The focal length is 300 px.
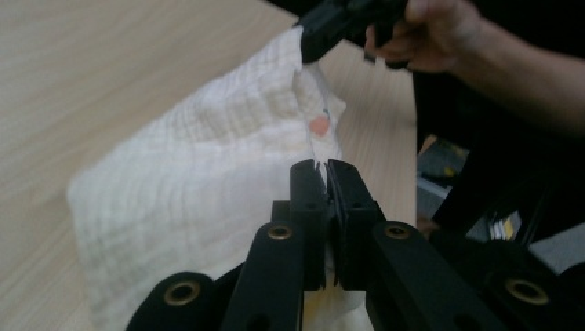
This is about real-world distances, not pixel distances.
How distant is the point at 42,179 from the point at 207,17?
0.995 feet

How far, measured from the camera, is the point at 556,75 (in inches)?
11.78

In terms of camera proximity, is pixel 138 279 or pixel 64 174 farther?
pixel 64 174

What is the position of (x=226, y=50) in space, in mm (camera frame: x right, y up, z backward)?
(-80, 141, -364)

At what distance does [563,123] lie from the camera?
0.33m

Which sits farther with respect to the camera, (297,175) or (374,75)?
(374,75)

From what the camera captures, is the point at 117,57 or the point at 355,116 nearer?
the point at 117,57

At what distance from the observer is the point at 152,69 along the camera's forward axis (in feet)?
0.96

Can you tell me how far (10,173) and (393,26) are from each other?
0.943 feet

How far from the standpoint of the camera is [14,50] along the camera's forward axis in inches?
9.88

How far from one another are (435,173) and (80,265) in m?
1.52

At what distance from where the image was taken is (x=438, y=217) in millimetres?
541

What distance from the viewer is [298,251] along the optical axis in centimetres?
6.3

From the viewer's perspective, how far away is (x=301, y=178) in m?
0.09

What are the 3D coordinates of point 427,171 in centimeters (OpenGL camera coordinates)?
(64.7, -2.8, -144.1)

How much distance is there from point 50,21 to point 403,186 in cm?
38.4

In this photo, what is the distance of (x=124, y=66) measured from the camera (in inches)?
11.12

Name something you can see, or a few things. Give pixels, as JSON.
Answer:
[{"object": "cloth", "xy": [207, 159]}]
